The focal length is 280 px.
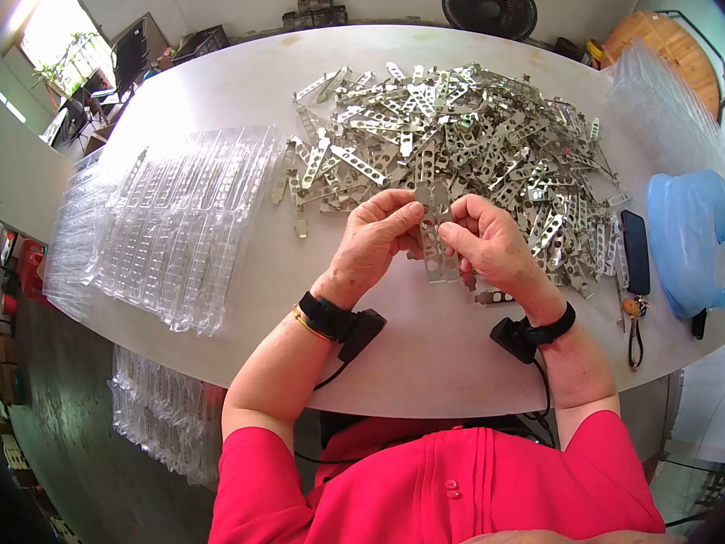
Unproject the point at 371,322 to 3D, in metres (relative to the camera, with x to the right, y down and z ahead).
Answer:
(0.010, 0.060, 0.330)

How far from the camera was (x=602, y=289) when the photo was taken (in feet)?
1.10

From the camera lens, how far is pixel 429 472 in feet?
0.71

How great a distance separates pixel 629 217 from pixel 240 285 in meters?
0.72

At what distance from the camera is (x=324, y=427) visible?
18.87 inches

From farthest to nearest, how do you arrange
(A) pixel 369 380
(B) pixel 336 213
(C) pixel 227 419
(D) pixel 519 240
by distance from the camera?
(B) pixel 336 213 > (A) pixel 369 380 > (C) pixel 227 419 > (D) pixel 519 240

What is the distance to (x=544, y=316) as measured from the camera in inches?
10.04

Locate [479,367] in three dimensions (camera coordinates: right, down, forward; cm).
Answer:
(16.1, 13.4, 34.6)

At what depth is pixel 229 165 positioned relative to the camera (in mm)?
411

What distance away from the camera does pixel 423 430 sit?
1.254ft

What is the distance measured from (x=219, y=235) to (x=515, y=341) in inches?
17.46

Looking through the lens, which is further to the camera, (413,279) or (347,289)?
(413,279)

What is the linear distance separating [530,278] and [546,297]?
3.0 cm

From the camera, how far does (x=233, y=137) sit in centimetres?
43.0

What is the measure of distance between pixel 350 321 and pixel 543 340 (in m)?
0.23

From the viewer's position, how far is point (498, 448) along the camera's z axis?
0.743 feet

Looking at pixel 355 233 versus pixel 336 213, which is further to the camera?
pixel 336 213

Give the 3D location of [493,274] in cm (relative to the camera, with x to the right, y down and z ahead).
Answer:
(13.3, 0.4, 26.0)

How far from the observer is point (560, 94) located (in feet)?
1.43

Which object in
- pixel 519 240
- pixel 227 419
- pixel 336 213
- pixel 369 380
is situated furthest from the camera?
pixel 336 213

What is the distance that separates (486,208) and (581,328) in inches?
7.48

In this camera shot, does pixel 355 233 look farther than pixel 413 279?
No

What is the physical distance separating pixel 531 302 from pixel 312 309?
24.2cm
